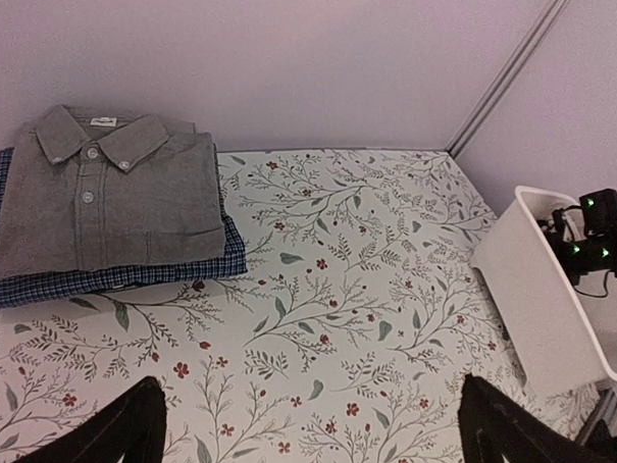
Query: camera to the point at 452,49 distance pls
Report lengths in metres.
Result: 0.564 m
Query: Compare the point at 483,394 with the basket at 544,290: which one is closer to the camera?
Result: the point at 483,394
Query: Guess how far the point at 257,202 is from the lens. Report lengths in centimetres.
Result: 50.8 cm
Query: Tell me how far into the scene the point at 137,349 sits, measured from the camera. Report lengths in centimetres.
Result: 32.7 cm
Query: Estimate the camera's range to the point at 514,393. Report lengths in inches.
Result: 17.7 in
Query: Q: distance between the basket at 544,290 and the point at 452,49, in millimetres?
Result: 462 mm
